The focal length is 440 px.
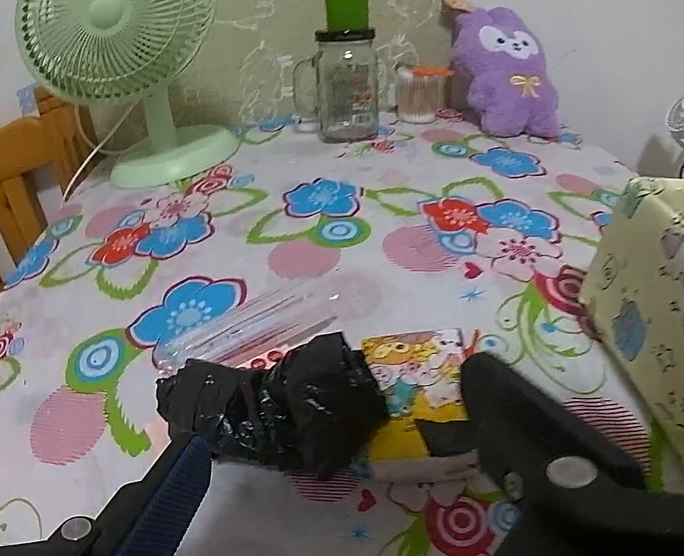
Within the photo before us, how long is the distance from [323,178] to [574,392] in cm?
31.5

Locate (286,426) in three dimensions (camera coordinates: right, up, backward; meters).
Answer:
(-0.022, -0.058, -0.167)

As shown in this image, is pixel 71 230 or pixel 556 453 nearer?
pixel 556 453

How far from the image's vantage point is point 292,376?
0.17 metres

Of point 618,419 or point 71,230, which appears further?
point 71,230

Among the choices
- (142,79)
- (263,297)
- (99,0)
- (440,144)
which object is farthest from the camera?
(440,144)

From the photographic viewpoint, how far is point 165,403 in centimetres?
18.6

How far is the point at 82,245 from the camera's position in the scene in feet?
1.24

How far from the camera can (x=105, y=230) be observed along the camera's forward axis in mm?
395

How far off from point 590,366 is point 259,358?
186 mm

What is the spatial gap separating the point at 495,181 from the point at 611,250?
22.2cm

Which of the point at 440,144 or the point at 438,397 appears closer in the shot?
the point at 438,397

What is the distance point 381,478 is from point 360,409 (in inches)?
1.63

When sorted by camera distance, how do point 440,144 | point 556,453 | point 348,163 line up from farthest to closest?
1. point 440,144
2. point 348,163
3. point 556,453

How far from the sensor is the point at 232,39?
1.824 feet

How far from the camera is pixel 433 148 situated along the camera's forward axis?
0.50 metres

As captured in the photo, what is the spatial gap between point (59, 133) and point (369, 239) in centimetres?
51.7

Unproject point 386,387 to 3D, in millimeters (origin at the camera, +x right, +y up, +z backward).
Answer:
(19, -48, -191)

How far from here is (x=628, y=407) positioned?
194 mm

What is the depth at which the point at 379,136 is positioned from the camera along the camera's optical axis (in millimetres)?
541

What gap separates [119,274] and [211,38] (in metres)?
0.40

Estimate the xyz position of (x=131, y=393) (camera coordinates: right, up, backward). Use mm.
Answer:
(-122, -63, -228)

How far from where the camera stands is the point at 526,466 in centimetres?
6.4
